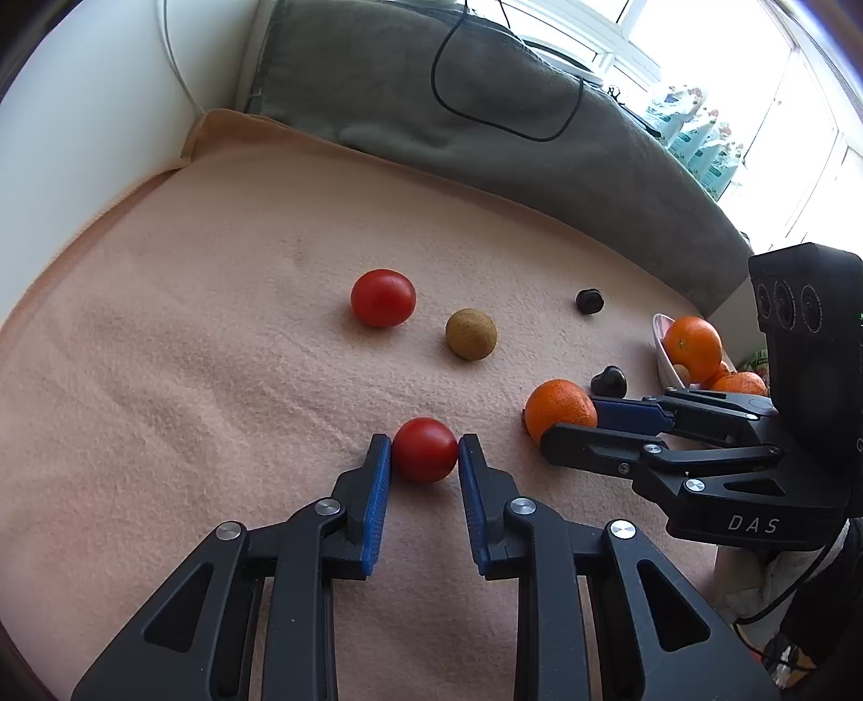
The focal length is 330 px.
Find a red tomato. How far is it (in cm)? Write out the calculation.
Position in the image: (382, 295)
Edge pixels: (350, 298), (415, 298)
Span in pixels = 415 - 350 = 65 px
Actual span ~ 3.3 cm
Depth = focal length * actual span / span in pixels = 330 * 3.3 / 65 = 16.8 cm
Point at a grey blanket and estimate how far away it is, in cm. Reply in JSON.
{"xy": [340, 86], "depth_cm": 25.0}
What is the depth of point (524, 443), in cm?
15.4
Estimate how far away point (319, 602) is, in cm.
5.0
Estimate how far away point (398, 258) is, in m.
0.217
